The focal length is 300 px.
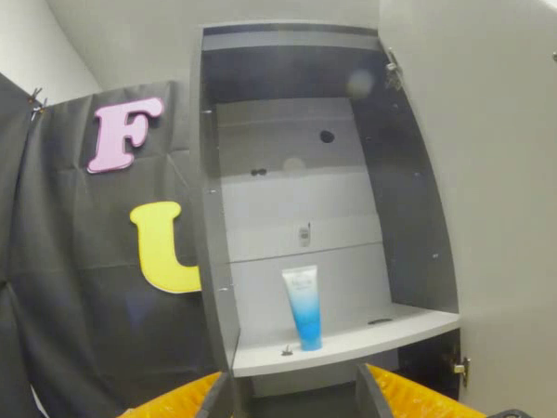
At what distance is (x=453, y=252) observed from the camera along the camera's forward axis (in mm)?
411

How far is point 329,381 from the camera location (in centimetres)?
58.2

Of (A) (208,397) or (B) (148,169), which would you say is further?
(B) (148,169)

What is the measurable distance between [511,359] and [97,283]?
108.1 cm

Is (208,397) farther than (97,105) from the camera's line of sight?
No

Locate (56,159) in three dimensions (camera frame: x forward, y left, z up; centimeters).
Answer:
(94.8, 91.1, 24.8)

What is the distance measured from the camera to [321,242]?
696 millimetres

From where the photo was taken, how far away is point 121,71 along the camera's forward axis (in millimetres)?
2336

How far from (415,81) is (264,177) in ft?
1.434

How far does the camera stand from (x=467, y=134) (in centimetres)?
35.3

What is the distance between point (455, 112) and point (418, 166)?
0.511ft

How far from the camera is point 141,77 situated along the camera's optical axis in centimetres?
250.7

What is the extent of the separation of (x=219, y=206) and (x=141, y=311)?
536 millimetres

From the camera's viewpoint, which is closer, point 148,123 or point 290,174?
point 290,174

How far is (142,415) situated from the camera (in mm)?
83

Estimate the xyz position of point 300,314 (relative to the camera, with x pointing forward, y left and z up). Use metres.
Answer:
(0.413, -0.032, -0.177)

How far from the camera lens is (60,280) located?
79.2 cm

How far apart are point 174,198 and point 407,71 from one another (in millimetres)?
816

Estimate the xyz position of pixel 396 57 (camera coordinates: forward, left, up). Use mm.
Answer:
(497, -236, 357)

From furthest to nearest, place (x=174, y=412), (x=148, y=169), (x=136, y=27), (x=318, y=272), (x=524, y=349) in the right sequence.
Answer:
(x=136, y=27)
(x=148, y=169)
(x=318, y=272)
(x=524, y=349)
(x=174, y=412)

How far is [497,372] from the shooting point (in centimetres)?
27.2

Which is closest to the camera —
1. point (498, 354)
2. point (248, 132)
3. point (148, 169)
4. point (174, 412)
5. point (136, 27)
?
point (174, 412)

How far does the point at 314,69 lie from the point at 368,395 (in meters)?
0.710
